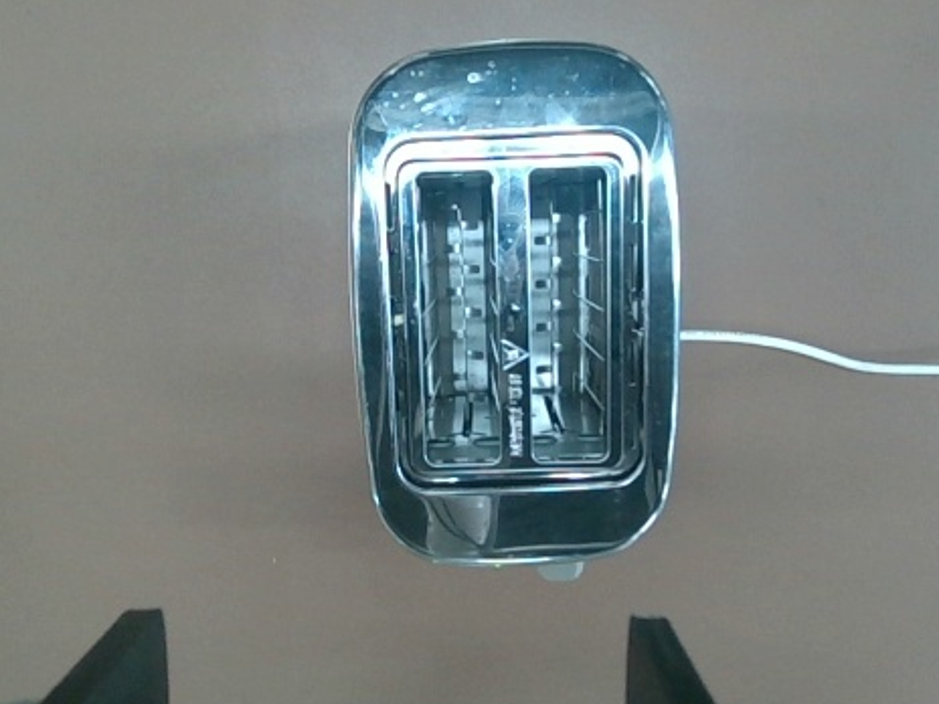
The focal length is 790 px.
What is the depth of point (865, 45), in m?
0.521
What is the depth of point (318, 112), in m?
0.534
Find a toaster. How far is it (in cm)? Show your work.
Position in the image: (510, 304)
Edges: (515, 43), (515, 561)
Apparent span = 561 - 43 = 518 px
Actual span ≈ 24.6 cm
Distance from the camera = focal length · actual span / apparent span = 790 · 24.6 / 518 = 37.5 cm
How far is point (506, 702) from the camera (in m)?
0.599
